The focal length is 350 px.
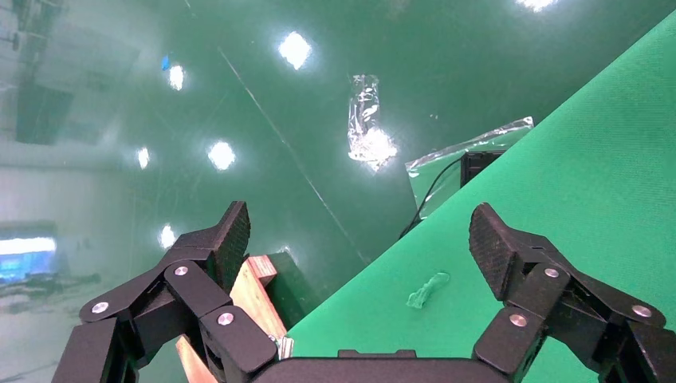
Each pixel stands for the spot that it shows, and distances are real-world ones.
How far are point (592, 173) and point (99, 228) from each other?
29.00 inches

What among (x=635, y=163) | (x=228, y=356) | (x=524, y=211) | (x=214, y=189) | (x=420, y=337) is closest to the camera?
(x=228, y=356)

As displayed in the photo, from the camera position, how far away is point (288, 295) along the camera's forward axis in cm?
40.3

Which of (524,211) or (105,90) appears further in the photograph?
(105,90)

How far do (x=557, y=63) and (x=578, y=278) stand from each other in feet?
0.68

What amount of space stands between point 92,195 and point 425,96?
64.8 cm

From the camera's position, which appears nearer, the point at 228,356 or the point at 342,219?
the point at 228,356

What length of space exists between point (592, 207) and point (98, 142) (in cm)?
77.4

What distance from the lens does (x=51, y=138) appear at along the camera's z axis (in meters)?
0.73

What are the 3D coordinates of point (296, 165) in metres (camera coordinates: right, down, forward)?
(-0.050, -0.035, 0.405)

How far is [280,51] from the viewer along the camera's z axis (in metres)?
0.43

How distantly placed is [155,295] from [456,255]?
23.4 centimetres

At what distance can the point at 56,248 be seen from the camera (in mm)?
683

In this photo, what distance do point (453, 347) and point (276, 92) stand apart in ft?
1.12

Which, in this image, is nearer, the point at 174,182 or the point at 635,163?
the point at 635,163

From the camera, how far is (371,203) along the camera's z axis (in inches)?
13.35

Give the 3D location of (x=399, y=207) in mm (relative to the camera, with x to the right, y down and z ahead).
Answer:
(56, 10, 319)

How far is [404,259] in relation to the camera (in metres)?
0.31

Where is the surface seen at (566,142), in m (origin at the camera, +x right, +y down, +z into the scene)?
(0.157, -0.037, 0.237)

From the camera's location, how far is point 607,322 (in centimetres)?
9.3

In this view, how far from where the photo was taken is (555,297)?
0.09 meters

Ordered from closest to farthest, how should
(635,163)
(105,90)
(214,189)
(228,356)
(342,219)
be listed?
(228,356), (635,163), (342,219), (214,189), (105,90)

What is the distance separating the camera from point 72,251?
0.66 meters
